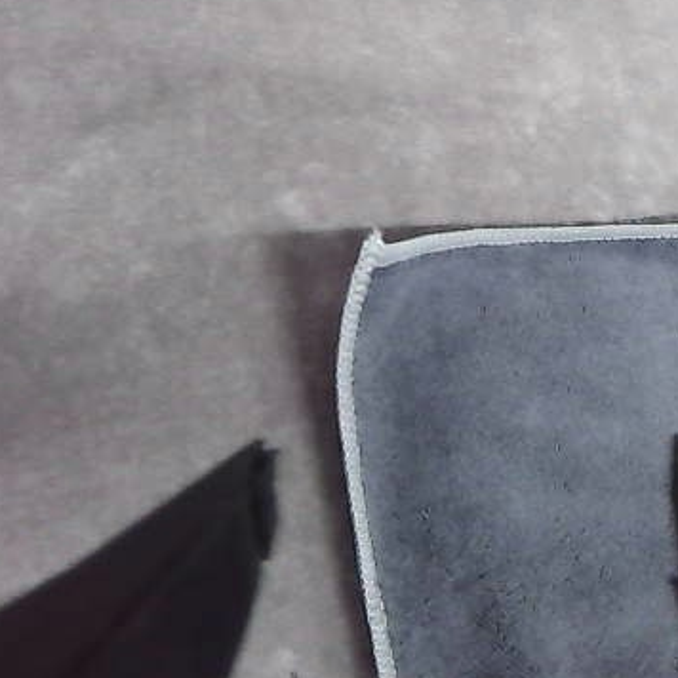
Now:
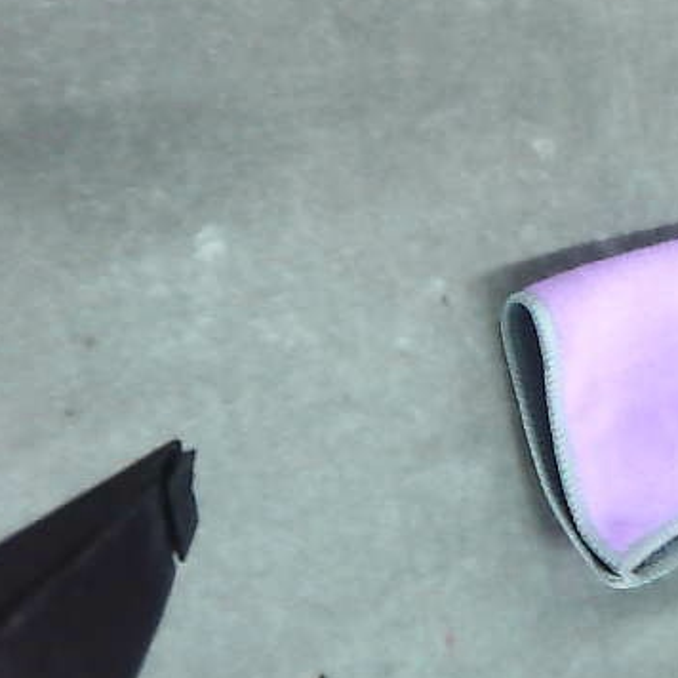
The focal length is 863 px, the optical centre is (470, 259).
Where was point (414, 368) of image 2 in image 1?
out of view
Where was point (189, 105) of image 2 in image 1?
out of view
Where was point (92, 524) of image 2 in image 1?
on the gripper
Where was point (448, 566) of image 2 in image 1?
out of view
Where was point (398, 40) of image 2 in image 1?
[231, 346]
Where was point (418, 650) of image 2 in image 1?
out of view
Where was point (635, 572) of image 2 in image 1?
out of view
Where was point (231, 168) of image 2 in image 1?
out of view
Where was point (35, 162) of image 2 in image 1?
out of view
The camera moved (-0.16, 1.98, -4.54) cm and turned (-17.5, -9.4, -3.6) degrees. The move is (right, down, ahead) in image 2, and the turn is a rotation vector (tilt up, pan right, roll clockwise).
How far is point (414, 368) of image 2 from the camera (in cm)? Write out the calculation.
In image 1: out of view, so can't triangulate
Estimated depth ≈ 29.2 cm
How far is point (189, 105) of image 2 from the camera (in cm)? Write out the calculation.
In image 1: out of view, so can't triangulate
Estimated depth ≈ 26.4 cm
